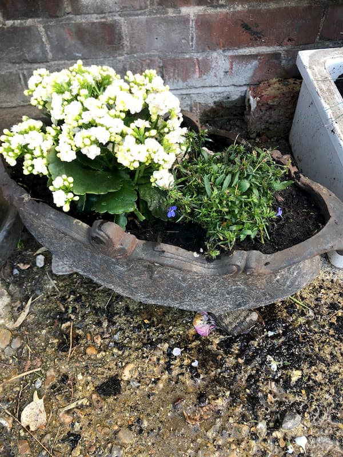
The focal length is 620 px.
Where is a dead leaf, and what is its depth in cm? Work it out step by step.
Location: (34, 413)
Edges: (30, 430), (36, 390)
Size in pixels = √((36 - 30)² + (430 - 390)²) = 40 px
True size ≈ 5.0 cm
Distance = focal length × true size / size in pixels = 620 × 5.0 / 40 = 77.5 cm
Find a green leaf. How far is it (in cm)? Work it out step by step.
Location: (84, 176)
Edges: (48, 164), (119, 188)
Size in pixels = √((119 - 48)² + (188 - 164)²) = 75 px
True size ≈ 8.3 cm
Distance = focal length × true size / size in pixels = 620 × 8.3 / 75 = 68.6 cm
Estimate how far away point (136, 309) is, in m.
0.851
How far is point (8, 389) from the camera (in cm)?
79.6
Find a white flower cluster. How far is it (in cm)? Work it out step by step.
Location: (63, 192)
Edges: (61, 176), (65, 211)
Size in pixels = √((65 - 61)² + (211 - 176)²) = 35 px
True size ≈ 3.7 cm
Distance = focal length × true size / size in pixels = 620 × 3.7 / 35 = 65.5 cm
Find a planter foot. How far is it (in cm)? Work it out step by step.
Location: (236, 321)
Edges: (216, 323), (258, 319)
Size in pixels = √((258 - 216)² + (323 - 319)²) = 42 px
True size ≈ 5.5 cm
Distance = focal length × true size / size in pixels = 620 × 5.5 / 42 = 81.2 cm
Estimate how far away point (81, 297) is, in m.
0.866
